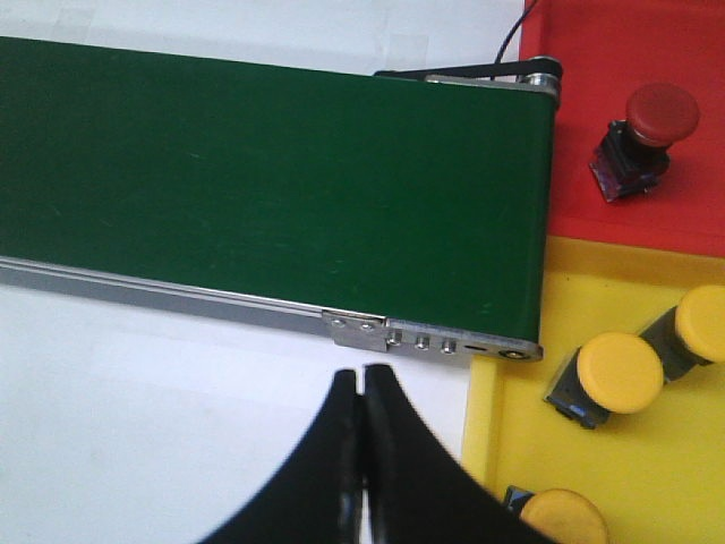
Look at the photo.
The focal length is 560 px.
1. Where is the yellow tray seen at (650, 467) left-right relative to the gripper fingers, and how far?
Right by 15.8 cm
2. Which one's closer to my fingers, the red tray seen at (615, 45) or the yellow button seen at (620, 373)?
The yellow button
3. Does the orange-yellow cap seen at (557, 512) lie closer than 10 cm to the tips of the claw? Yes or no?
No
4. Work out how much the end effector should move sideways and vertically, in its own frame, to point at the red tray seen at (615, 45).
Right by 18.5 cm and up by 7.2 cm
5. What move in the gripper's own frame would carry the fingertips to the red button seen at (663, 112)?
Right by 16.2 cm, up by 3.8 cm and forward by 22.1 cm
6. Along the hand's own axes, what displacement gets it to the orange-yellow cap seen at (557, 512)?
Right by 8.2 cm, down by 11.6 cm and forward by 9.1 cm
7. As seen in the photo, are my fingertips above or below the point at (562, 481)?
Above
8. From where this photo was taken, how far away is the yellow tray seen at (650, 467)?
31.3 cm
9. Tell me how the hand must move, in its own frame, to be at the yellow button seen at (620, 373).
Right by 11.8 cm, down by 7.1 cm and forward by 12.9 cm
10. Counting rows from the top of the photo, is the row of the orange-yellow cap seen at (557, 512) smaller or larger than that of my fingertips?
Larger
